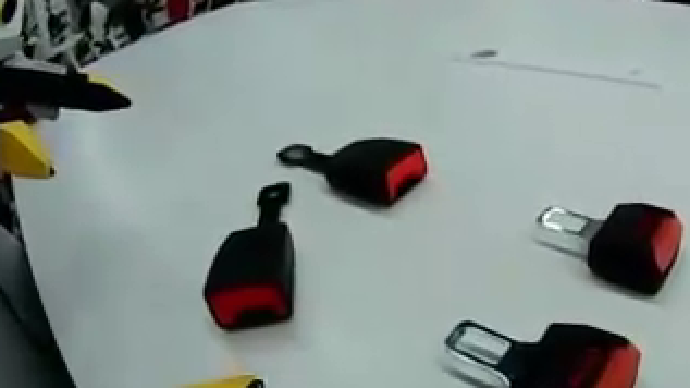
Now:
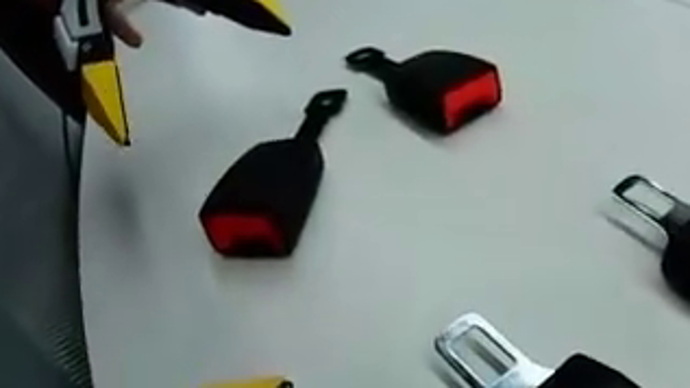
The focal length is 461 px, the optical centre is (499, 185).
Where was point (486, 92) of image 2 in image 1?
[416, 166]
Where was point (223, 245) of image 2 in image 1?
[227, 320]
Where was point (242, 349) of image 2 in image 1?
out of view
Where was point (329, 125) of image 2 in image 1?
[282, 213]
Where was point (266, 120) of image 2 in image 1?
[218, 216]
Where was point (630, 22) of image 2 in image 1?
[511, 95]
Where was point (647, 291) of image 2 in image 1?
[582, 281]
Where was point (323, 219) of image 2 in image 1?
[307, 285]
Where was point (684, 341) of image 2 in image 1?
[620, 306]
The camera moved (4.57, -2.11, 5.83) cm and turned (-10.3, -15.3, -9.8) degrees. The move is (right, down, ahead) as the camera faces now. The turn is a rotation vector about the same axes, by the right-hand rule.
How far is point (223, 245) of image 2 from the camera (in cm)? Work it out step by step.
In image 1: (227, 320)
Lens distortion: too large to triangulate
Estimated depth ≈ 21.4 cm
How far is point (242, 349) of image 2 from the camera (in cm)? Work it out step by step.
In image 1: out of view, so can't triangulate
Estimated depth ≈ 17.6 cm
